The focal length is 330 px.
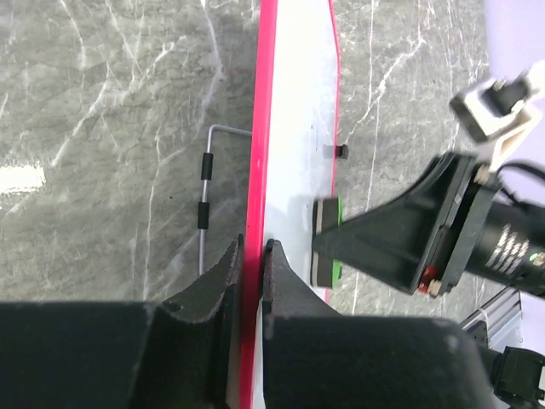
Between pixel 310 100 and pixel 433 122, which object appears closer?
pixel 310 100

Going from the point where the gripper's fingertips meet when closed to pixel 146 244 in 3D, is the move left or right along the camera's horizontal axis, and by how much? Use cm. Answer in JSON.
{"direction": "left", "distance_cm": 10.5}

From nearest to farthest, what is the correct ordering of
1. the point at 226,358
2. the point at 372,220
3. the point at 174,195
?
1. the point at 226,358
2. the point at 372,220
3. the point at 174,195

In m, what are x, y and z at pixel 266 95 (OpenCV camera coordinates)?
(-0.002, -0.045, 0.133)

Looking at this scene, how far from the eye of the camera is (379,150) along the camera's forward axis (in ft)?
1.57

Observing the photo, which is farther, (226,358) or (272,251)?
(272,251)

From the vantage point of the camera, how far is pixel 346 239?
0.823ft

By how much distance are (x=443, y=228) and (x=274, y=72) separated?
15.9cm

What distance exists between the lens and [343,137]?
0.44 meters

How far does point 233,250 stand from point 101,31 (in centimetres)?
25.4

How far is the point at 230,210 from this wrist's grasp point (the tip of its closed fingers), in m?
0.20

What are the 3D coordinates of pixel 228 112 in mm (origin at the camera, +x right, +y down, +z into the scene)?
(-44, -97, 342)

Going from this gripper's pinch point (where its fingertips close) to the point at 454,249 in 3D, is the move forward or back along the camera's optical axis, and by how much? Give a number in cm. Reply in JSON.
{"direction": "forward", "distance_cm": 6.5}

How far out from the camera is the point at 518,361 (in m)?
0.52

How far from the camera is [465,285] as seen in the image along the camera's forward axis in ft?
2.06

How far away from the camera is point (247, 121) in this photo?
354mm

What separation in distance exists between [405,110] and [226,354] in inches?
20.93

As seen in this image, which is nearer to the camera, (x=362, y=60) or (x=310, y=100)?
(x=310, y=100)

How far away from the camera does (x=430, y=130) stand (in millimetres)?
555

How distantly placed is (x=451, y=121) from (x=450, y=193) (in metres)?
0.46

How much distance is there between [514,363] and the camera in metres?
0.52

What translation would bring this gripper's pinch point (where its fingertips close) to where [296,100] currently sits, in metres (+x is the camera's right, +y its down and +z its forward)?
(0.020, -0.075, 0.031)

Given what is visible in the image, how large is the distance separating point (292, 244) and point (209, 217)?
0.529 feet

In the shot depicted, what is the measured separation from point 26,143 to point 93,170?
48 millimetres

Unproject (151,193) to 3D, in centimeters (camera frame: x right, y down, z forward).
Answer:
(-10.8, -1.2, 29.9)

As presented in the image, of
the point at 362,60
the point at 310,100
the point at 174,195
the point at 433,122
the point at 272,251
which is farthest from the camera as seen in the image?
the point at 433,122

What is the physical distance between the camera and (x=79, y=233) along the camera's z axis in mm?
267
